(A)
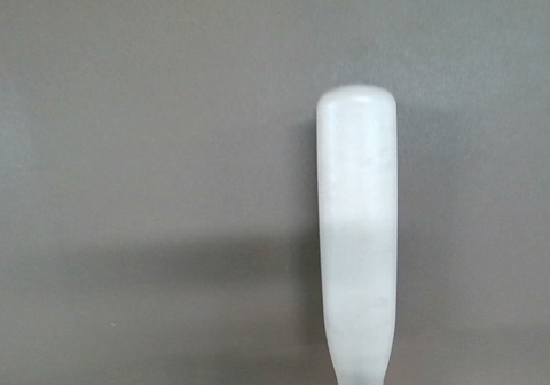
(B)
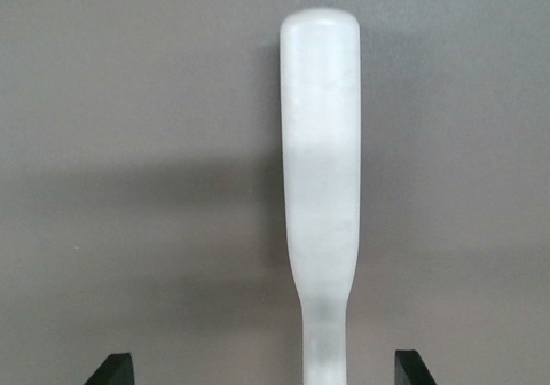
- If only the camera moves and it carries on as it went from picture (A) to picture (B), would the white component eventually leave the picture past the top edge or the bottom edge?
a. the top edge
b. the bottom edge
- a
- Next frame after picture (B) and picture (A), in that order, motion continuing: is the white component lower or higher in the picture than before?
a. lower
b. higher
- a
